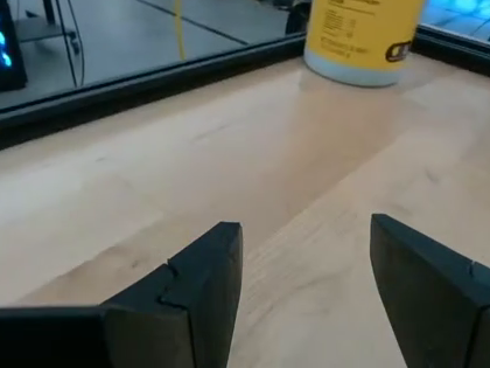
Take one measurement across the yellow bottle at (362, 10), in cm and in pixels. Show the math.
True size ~ 10.4 cm
Edges: (311, 2), (419, 20)
Size in pixels = sqrt((419 - 311)**2 + (20 - 2)**2) = 109 px
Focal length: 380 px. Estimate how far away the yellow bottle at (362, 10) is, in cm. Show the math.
Depth = focal length * true size / size in pixels = 380 * 10.4 / 109 = 36.3 cm
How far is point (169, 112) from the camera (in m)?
0.294
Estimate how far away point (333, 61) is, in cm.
37.2
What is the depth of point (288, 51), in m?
0.417
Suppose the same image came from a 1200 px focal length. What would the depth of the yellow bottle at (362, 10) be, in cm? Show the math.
Depth = focal length * true size / size in pixels = 1200 * 10.4 / 109 = 114.5 cm
